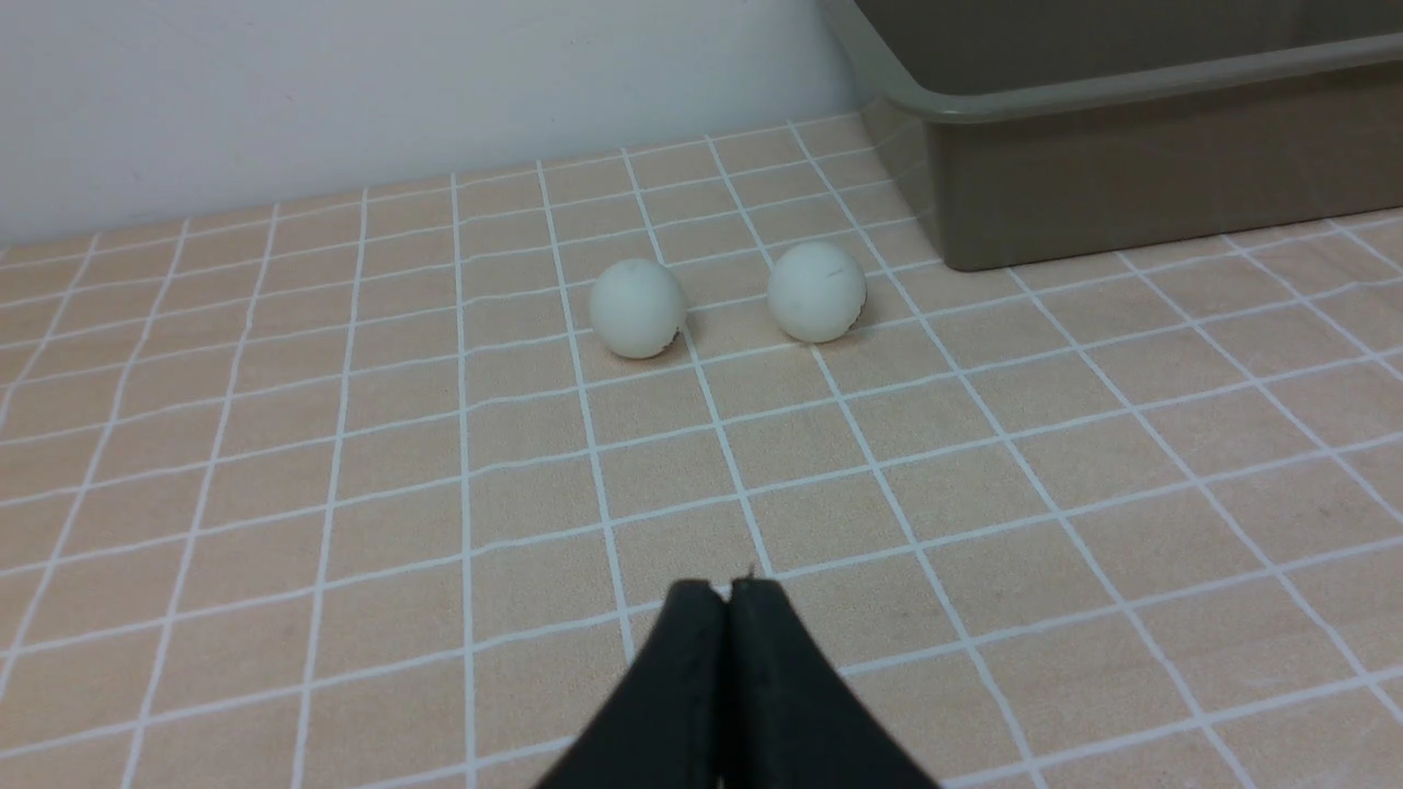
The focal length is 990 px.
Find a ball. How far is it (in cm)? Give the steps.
Location: (636, 294)
Edges: (603, 273), (672, 342)
Size in pixels = √((672 - 603)² + (342 - 273)²) = 98 px
Actual size ≈ 3.8 cm
Depth = focal length × actual size / size in pixels = 990 × 3.8 / 98 = 38.4 cm
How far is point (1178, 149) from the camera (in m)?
0.389
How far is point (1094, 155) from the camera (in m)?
0.384
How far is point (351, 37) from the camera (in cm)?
50.4
